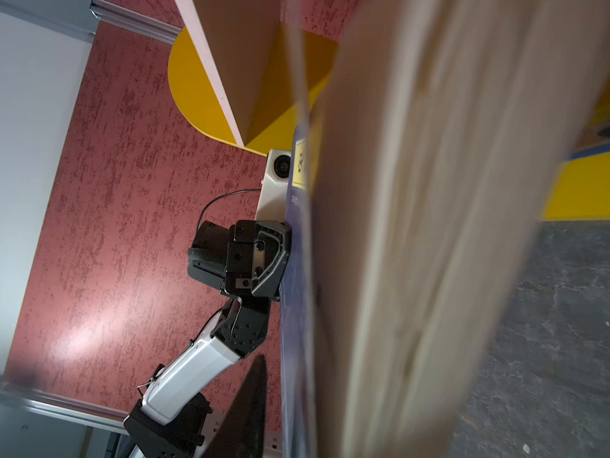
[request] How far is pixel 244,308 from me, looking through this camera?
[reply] about 31.5cm
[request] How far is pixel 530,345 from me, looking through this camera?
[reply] about 31.0cm
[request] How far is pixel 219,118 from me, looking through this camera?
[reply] about 39.0cm
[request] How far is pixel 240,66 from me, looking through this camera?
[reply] about 26.2cm
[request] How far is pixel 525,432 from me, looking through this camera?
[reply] about 29.2cm
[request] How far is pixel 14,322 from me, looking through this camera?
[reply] about 69.5cm
